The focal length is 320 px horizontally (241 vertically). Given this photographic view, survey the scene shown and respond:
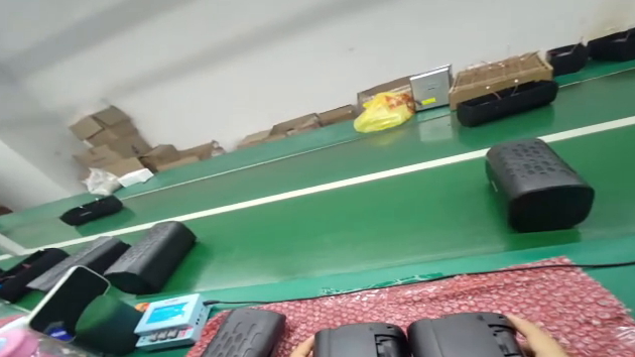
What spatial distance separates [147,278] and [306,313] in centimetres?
37.5

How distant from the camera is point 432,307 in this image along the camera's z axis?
36.8 cm

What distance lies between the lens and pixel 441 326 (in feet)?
0.820

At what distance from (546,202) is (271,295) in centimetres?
44.5

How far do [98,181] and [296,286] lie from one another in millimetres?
1697

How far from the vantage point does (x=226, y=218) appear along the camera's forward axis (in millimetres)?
919

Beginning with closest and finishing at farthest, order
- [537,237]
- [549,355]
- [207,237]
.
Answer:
1. [549,355]
2. [537,237]
3. [207,237]

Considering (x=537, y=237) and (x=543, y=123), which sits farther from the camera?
(x=543, y=123)

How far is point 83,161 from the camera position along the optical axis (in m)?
4.040

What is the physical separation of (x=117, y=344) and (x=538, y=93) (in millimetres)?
1243

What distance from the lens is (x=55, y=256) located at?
0.945 meters

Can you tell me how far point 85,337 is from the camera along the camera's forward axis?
0.410 meters

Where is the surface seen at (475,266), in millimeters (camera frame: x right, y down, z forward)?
(235, 170, 446)

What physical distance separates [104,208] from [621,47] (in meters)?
2.028

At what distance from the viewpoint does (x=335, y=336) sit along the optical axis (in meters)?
0.274

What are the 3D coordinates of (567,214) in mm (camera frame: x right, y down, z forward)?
(349, 68, 447)

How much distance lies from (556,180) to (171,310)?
0.635m

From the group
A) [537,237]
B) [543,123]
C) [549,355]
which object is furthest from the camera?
[543,123]

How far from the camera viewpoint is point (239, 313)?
39.6 cm

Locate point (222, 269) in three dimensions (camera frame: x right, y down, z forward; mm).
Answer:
(-205, 253, 637)

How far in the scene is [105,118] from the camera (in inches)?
147.19

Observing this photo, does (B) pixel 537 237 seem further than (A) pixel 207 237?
No
